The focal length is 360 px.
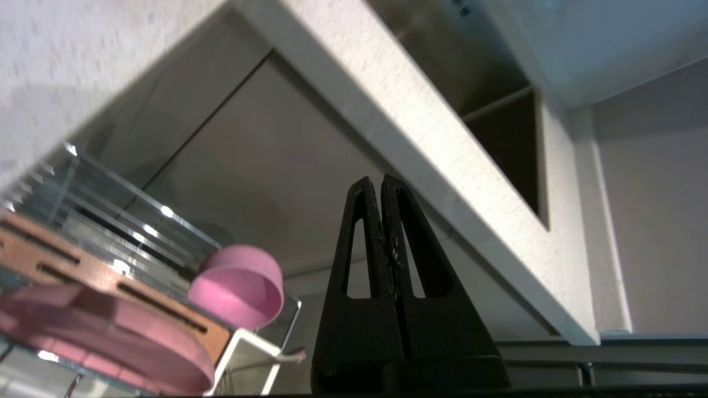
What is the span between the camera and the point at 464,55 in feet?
2.555

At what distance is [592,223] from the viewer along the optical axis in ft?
2.142

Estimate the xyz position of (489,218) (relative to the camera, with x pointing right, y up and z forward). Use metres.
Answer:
(0.149, -0.015, 0.399)

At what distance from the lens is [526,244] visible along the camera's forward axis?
44.0cm

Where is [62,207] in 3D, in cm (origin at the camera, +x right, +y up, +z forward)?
(-35.3, -0.4, 43.0)

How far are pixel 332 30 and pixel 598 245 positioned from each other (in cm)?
58.2

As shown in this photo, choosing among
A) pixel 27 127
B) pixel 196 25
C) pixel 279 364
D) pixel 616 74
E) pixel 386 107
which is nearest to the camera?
pixel 27 127

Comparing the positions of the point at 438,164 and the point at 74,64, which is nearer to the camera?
the point at 74,64

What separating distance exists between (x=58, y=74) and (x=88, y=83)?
0.036 feet

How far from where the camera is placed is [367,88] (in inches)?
12.94

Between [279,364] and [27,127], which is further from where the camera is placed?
[279,364]

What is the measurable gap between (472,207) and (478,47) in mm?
516

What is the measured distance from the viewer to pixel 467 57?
78.0cm

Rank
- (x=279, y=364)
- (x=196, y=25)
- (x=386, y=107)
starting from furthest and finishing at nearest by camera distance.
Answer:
(x=279, y=364), (x=386, y=107), (x=196, y=25)

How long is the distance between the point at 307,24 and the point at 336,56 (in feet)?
0.113

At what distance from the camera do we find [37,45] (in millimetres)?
160

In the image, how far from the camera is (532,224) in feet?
1.510

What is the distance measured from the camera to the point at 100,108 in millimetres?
170

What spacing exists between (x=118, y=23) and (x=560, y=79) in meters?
0.935

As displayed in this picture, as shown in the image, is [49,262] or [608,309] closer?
[49,262]

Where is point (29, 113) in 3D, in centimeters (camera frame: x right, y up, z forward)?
(-13.7, 3.8, 15.0)

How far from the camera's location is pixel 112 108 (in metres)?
0.175

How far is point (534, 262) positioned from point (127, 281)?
1.551 ft
